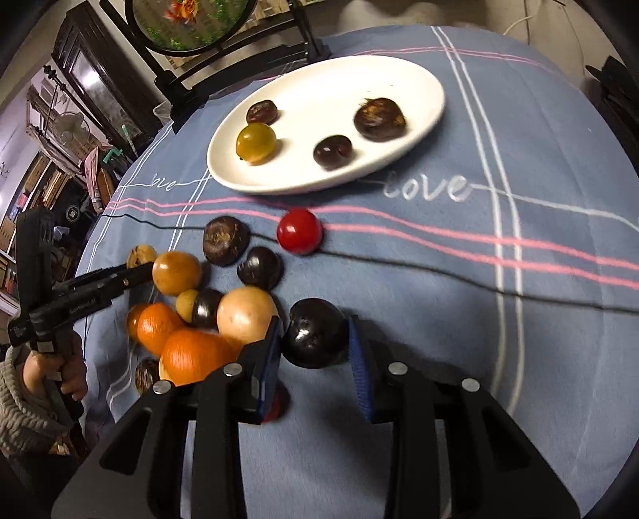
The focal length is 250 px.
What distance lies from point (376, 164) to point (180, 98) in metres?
0.546

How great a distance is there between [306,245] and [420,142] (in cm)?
13.2

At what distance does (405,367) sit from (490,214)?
118 millimetres

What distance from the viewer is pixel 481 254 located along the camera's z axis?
0.406 feet

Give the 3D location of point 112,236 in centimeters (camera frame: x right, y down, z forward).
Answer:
(-36.7, -4.3, 32.7)

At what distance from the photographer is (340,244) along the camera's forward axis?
0.165 m

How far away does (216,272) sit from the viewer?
0.658 feet

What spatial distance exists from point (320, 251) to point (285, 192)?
0.167 ft

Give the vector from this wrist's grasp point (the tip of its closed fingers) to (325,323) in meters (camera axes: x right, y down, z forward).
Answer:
(0.003, -0.009, -0.023)

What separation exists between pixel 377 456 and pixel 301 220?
0.152 meters

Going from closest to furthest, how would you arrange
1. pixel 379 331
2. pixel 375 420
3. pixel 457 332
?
pixel 375 420
pixel 457 332
pixel 379 331

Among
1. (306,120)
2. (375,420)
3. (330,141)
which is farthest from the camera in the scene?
(306,120)

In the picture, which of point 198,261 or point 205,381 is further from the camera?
point 198,261

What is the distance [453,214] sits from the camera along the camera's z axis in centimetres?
14.3

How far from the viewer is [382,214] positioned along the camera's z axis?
159 mm

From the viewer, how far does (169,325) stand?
0.507 feet

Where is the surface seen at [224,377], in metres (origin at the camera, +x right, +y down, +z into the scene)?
(-0.031, 0.039, 0.072)

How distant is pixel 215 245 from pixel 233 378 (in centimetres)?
13.8

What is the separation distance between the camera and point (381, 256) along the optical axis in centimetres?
14.6

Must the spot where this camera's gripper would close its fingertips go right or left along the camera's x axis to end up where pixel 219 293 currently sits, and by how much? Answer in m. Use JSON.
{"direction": "left", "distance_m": 0.072}

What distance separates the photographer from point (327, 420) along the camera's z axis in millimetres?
118

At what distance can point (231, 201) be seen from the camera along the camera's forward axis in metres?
0.232

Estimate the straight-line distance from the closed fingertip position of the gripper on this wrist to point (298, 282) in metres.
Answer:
0.045

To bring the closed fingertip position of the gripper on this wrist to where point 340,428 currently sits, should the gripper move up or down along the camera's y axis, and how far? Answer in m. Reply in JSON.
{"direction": "down", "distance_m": 0.056}

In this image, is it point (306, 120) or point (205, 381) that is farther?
point (306, 120)

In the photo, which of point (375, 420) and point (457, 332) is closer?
point (375, 420)

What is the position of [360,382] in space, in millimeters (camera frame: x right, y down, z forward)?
(16, 45, 81)
